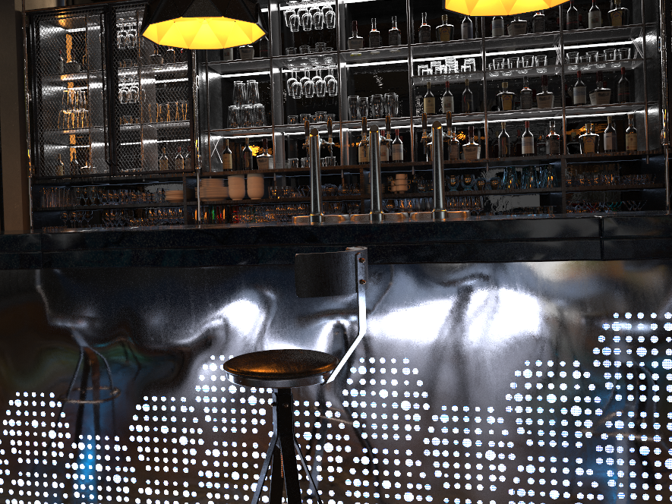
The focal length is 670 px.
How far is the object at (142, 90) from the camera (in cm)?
608.6
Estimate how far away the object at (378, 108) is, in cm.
550.5
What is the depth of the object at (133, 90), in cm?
610.7
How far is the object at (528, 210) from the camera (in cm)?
519.5
